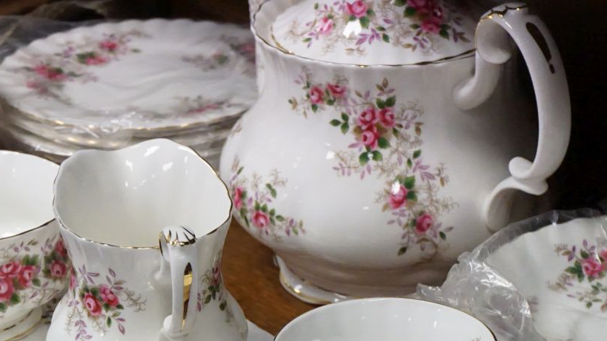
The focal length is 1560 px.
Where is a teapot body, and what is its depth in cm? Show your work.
Position in the image: (370, 169)
Edge pixels: (231, 190), (534, 143)
Size in the image = sqrt((534 - 231)^2 + (190 - 143)^2) = 307 px
Physical size ≈ 12.9 cm
Distance from the camera = focal length * physical size / size in the image = 1560 * 12.9 / 307 = 65.6 cm
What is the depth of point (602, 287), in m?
0.671
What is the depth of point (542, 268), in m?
0.668
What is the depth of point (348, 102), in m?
0.650
